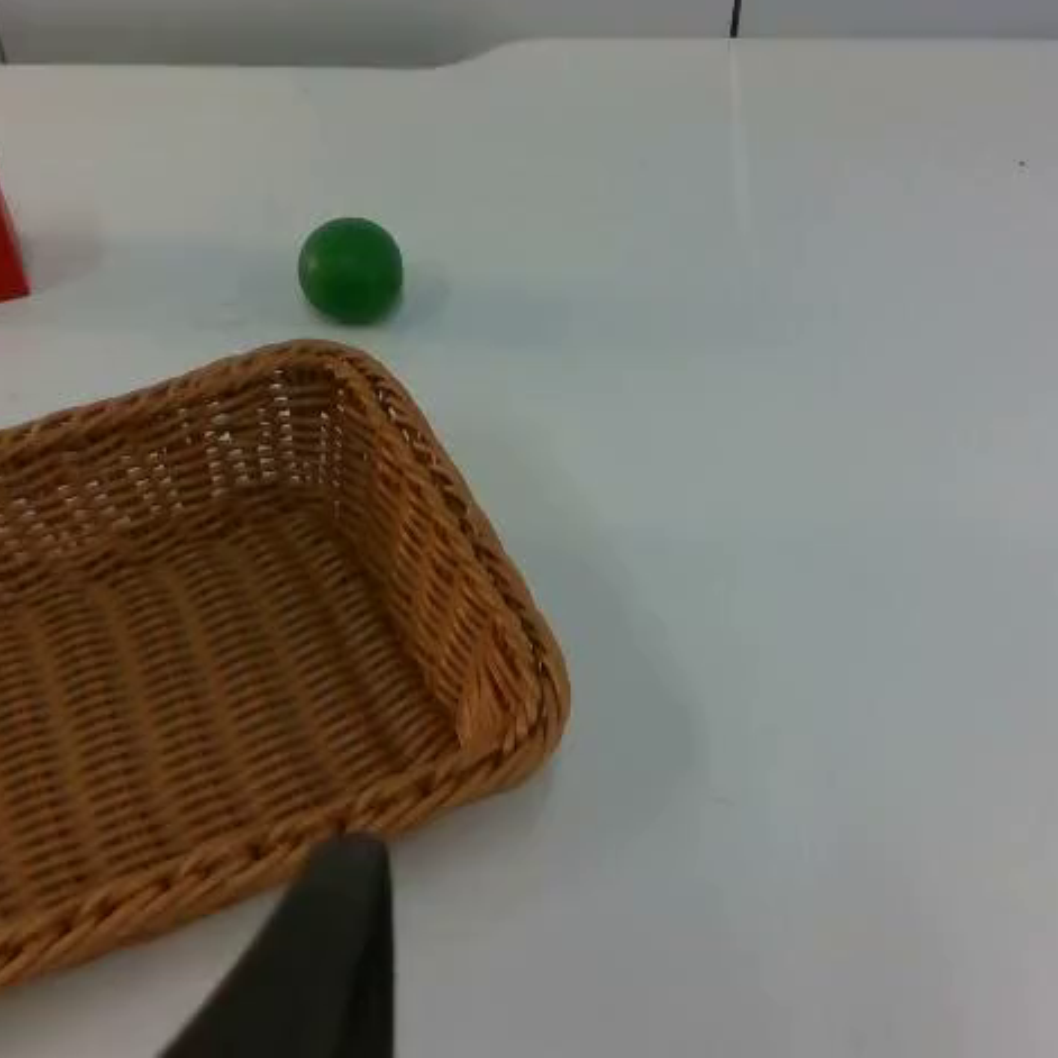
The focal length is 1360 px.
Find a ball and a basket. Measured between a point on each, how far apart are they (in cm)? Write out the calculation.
Ball: pixel (347, 270), depth ~ 57.2 cm
Basket: pixel (477, 564), depth ~ 42.0 cm
Gap across the image ~ 13.3 cm
Depth gap = 57.2 - 42.0 = 15.2 cm
Straight-line distance = sqrt(gap across the image**2 + depth gap**2) = sqrt(13.3**2 + 15.2**2) = 20.2 cm
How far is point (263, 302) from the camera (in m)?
0.608
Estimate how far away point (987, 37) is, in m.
0.730
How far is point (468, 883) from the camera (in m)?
0.422
